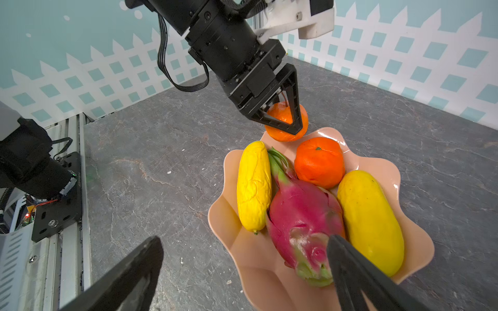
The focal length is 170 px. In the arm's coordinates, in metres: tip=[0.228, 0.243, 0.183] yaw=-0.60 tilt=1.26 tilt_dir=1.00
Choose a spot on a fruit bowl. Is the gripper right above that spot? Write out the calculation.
Fruit bowl: pixel (275, 289)
Spot straight below the gripper: (255, 288)
Error right in the image ≈ 0.020 m
Error up in the image ≈ 0.001 m
Image right, in the arm's axes = (cos(yaw), sin(yaw)) = (cos(-0.60), sin(-0.60)) = (0.825, -0.565)
Image up, in the arm's axes = (-sin(yaw), cos(yaw)) = (0.565, 0.825)
Move = error right * image right + error up * image up = 0.020 * (0.825, -0.565) + 0.001 * (0.565, 0.825) = (0.017, -0.010) m
New position = tip + move = (0.228, 0.243) + (0.017, -0.010) = (0.245, 0.233) m
Distance to move = sqrt(0.017^2 + (-0.010)^2) = 0.01972 m
Lined up (within 0.02 m)? 0.01972 < 0.02, so yes
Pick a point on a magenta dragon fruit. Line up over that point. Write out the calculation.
Magenta dragon fruit: pixel (305, 212)
Spot straight below the gripper: (255, 288)
Error right in the image ≈ 0.057 m
Error up in the image ≈ 0.053 m
Image right, in the arm's axes = (cos(yaw), sin(yaw)) = (cos(-0.60), sin(-0.60)) = (0.825, -0.565)
Image up, in the arm's axes = (-sin(yaw), cos(yaw)) = (0.565, 0.825)
Move = error right * image right + error up * image up = 0.057 * (0.825, -0.565) + 0.053 * (0.565, 0.825) = (0.077, 0.012) m
New position = tip + move = (0.228, 0.243) + (0.077, 0.012) = (0.305, 0.255) m
Distance to move = sqrt(0.077^2 + 0.012^2) = 0.078 m
Lined up to begin with (within 0.02 m)? 0.078 >= 0.02, so no
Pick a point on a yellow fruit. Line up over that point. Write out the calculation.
Yellow fruit: pixel (372, 226)
Spot straight below the gripper: (255, 288)
Error right in the image ≈ 0.123 m
Error up in the image ≈ 0.040 m
Image right, in the arm's axes = (cos(yaw), sin(yaw)) = (cos(-0.60), sin(-0.60)) = (0.825, -0.565)
Image up, in the arm's axes = (-sin(yaw), cos(yaw)) = (0.565, 0.825)
Move = error right * image right + error up * image up = 0.123 * (0.825, -0.565) + 0.040 * (0.565, 0.825) = (0.124, -0.036) m
New position = tip + move = (0.228, 0.243) + (0.124, -0.036) = (0.352, 0.207) m
Distance to move = sqrt(0.124^2 + (-0.036)^2) = 0.129 m
Lined up to begin with (within 0.02 m)? 0.129 >= 0.02, so no
